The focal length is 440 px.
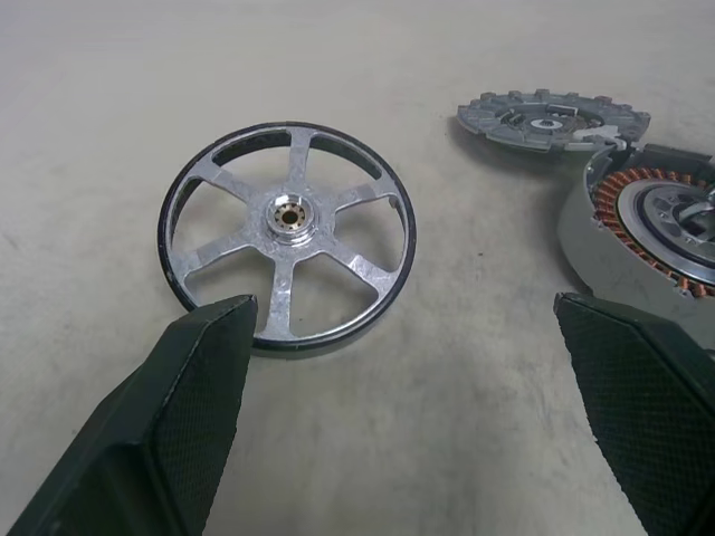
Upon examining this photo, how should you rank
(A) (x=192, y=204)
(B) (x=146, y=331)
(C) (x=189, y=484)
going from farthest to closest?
(A) (x=192, y=204) > (B) (x=146, y=331) > (C) (x=189, y=484)

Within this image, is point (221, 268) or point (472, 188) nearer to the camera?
point (221, 268)

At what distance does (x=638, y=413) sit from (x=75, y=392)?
4.79 inches

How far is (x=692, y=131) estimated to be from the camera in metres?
0.211

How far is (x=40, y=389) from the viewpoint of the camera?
10.8cm

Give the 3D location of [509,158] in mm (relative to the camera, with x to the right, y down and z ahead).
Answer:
(63, -47, 183)

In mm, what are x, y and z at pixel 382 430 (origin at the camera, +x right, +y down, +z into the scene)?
(6, 39, 107)

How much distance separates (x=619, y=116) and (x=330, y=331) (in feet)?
0.503

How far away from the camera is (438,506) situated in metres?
0.097

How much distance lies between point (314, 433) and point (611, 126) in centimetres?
15.9

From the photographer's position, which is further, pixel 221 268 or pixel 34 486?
pixel 221 268

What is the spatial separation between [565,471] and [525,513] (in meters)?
0.014

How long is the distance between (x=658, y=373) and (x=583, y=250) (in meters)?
0.073

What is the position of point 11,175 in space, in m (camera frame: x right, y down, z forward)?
(-0.123, -0.034, 0.155)

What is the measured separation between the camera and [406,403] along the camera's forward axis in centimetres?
11.2

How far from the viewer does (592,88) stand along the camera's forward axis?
0.229 m

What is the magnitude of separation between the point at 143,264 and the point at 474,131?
0.129m

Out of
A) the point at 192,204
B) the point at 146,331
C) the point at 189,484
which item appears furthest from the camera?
the point at 192,204

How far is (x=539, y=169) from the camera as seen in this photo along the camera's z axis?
180 mm

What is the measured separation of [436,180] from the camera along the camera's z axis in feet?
0.559

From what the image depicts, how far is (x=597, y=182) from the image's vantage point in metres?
0.153

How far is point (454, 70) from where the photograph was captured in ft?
0.756

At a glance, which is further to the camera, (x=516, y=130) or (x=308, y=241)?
(x=516, y=130)
